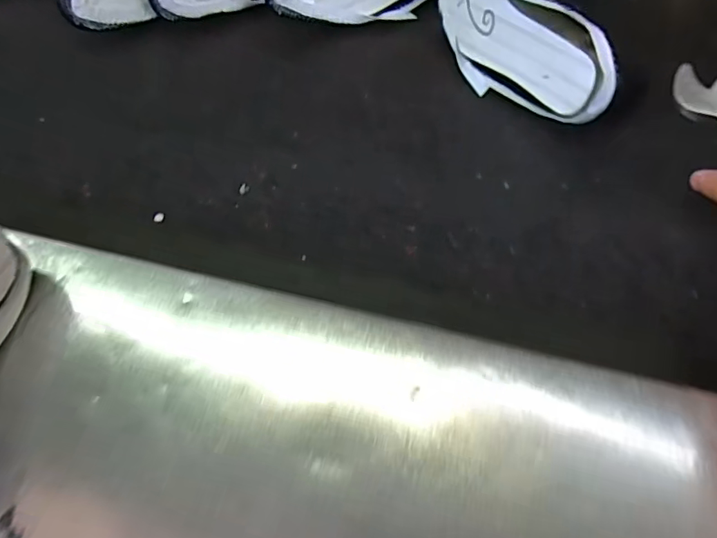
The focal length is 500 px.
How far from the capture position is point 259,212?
440mm

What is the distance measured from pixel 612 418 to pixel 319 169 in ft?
1.02

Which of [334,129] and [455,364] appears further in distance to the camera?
[334,129]

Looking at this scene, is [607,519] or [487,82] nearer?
[607,519]

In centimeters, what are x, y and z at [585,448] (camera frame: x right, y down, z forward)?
(12.7, 10.0, 28.7)

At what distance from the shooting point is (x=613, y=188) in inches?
17.31

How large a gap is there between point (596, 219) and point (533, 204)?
5.2 cm

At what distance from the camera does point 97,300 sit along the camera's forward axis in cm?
35.1

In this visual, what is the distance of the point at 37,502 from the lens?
28.8cm

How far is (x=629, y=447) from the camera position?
28.6 centimetres

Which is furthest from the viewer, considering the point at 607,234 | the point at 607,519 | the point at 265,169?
the point at 265,169

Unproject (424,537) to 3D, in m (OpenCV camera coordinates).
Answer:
(0.035, 0.141, 0.270)

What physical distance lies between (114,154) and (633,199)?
1.630 ft

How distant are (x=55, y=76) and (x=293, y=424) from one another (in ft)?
1.69

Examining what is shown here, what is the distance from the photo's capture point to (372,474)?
287 mm

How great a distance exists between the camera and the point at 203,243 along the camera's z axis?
0.41 meters

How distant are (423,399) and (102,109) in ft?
1.62

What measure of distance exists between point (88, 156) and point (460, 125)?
383mm

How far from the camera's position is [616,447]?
0.940 feet

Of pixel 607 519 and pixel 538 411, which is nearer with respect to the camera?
pixel 607 519

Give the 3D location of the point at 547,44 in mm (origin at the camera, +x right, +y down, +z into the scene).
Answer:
(174, -208, 455)

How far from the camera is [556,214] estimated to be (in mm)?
426

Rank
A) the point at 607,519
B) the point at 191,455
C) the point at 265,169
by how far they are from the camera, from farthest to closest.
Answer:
the point at 265,169 > the point at 191,455 > the point at 607,519
